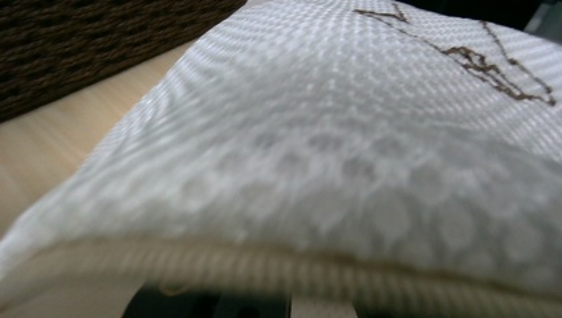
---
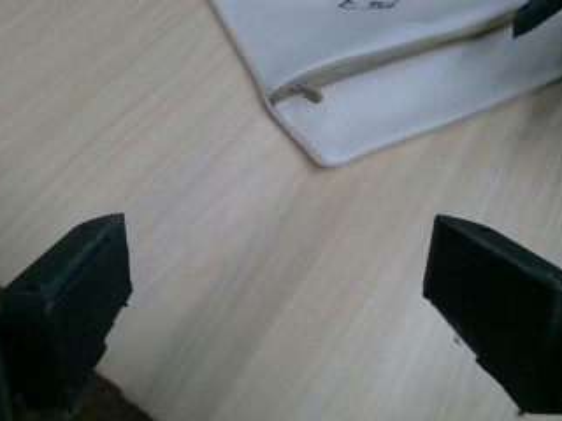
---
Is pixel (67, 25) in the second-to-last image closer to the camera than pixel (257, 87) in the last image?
Yes
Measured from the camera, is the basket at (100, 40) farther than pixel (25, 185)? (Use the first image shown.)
Yes
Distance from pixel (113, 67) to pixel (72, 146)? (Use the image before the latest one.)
8.8cm
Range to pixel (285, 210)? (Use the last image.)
26.6cm
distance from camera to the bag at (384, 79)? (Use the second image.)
31.6cm
